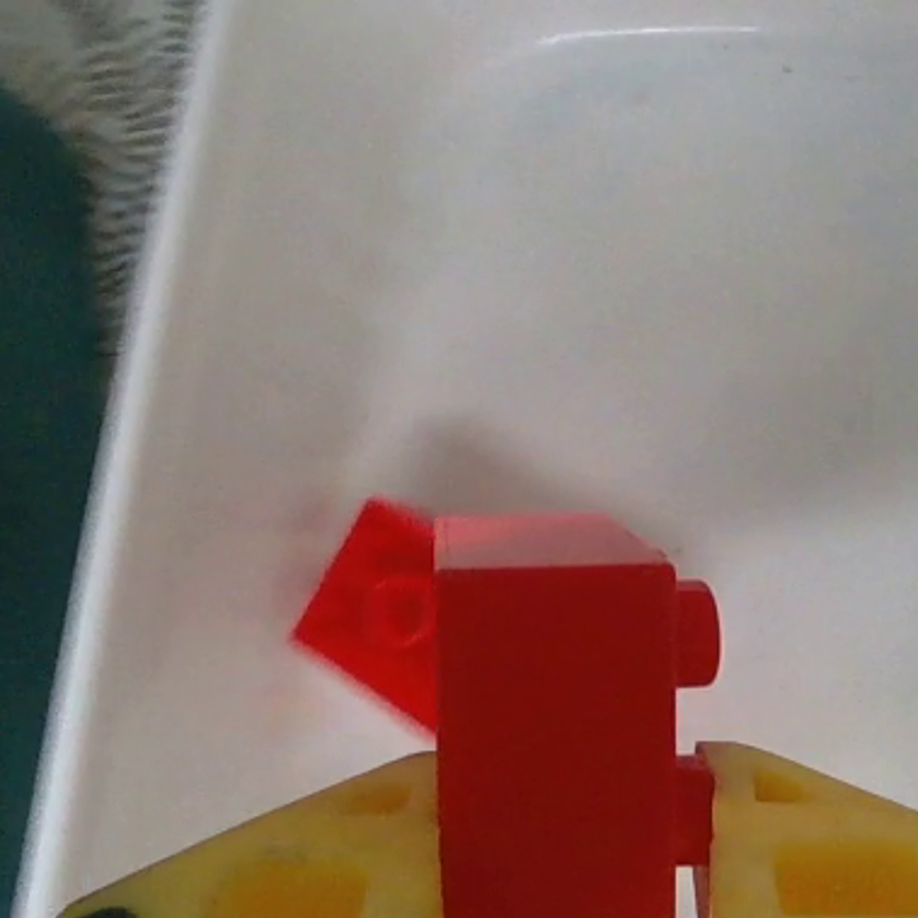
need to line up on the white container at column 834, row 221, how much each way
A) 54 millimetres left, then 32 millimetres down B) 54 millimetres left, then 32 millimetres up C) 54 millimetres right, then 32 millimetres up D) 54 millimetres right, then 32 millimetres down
C
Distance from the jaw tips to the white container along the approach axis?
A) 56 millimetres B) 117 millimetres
B
